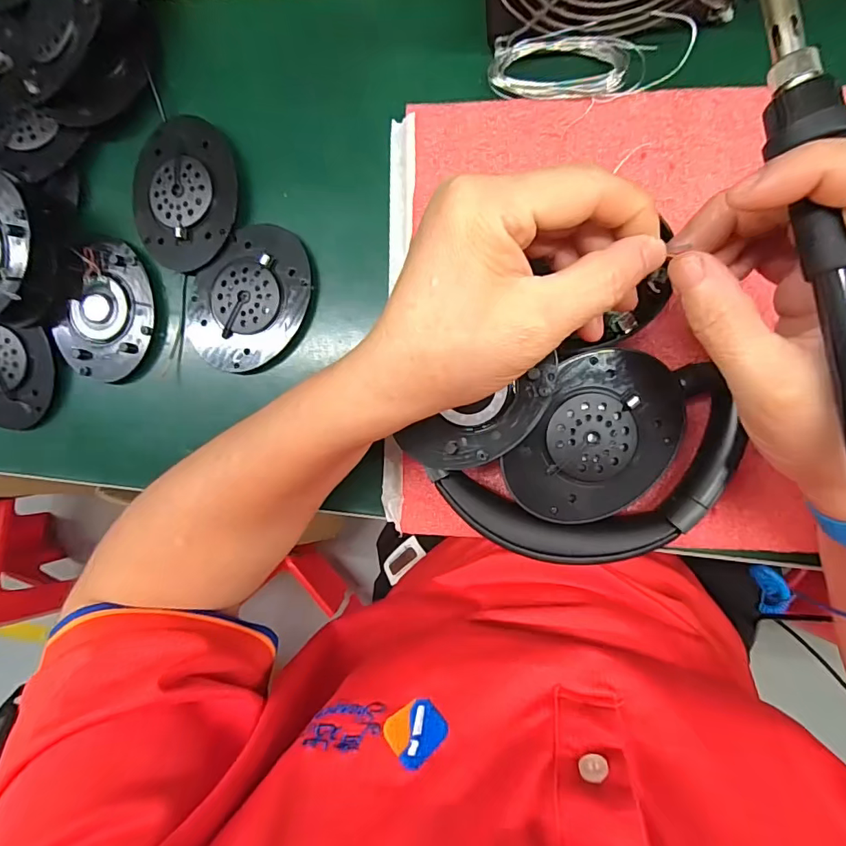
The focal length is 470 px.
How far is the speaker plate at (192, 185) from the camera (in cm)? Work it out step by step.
Opposite edges: (185, 115), (185, 274)
Actual size ≈ 9.2 cm
Size in pixels = 274 - 115 = 159 px
Depth = focal length * actual size / size in pixels = 470 * 9.2 / 159 = 27.2 cm
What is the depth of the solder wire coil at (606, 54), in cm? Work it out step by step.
Opposite edges: (494, 51), (690, 56)
Actual size ≈ 10.0 cm
Size in pixels = sqrt((690 - 494)^2 + (56 - 51)^2) = 196 px
Depth = focal length * actual size / size in pixels = 470 * 10.0 / 196 = 24.0 cm
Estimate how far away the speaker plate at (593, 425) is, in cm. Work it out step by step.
Opposite edges: (651, 355), (548, 521)
Actual size ≈ 9.2 cm
Size in pixels = sqrt((651 - 548)^2 + (521 - 355)^2) = 195 px
Depth = focal length * actual size / size in pixels = 470 * 9.2 / 195 = 22.2 cm
